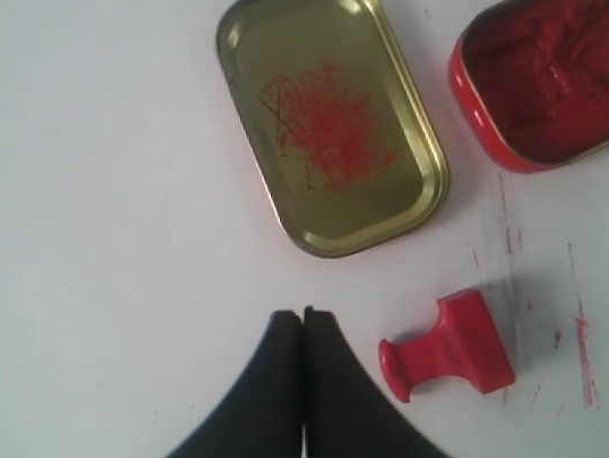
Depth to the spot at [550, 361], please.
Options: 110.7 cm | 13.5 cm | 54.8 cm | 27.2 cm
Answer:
27.2 cm
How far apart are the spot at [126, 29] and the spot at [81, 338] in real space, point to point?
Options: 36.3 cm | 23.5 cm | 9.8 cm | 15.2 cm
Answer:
15.2 cm
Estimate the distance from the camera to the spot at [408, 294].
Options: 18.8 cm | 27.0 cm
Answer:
27.0 cm
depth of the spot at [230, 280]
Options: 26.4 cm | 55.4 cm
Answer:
26.4 cm
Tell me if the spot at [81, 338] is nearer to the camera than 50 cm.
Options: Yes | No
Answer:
Yes
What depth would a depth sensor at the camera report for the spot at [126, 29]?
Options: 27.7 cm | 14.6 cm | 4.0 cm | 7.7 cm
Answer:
27.7 cm
